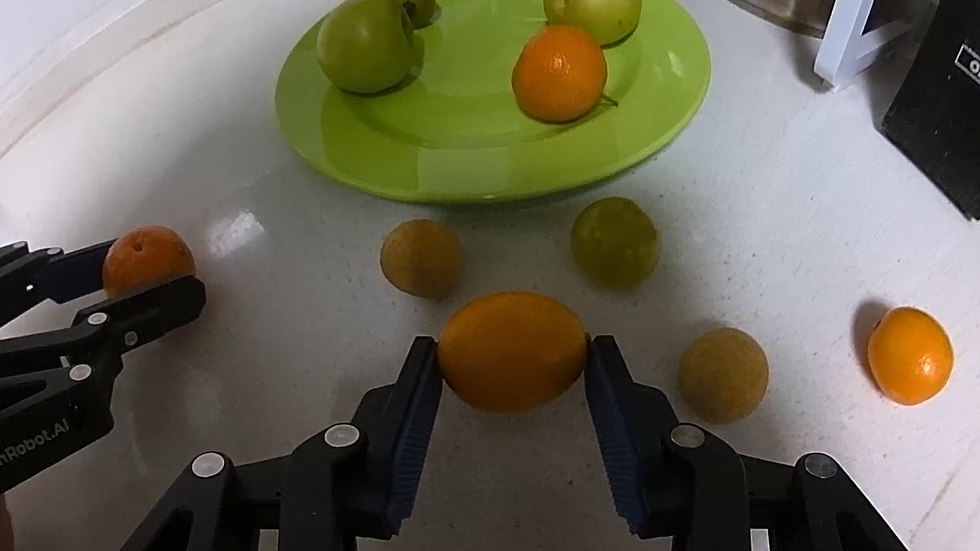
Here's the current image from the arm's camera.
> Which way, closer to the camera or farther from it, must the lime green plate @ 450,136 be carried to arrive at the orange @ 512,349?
closer
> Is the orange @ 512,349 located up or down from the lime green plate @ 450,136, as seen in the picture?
down
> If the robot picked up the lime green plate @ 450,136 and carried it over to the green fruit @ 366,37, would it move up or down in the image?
up
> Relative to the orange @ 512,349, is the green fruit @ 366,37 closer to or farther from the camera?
farther
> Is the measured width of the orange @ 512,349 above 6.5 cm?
no
